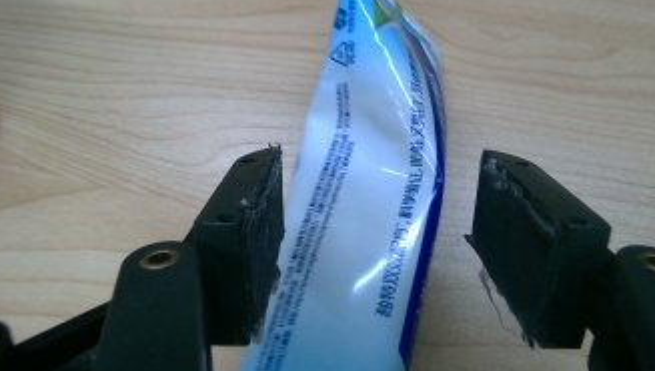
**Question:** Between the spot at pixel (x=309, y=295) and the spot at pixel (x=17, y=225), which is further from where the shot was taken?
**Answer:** The spot at pixel (x=17, y=225)

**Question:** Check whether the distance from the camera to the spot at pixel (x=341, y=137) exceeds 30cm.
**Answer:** No

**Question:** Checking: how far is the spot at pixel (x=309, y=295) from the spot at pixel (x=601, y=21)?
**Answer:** 15.6cm

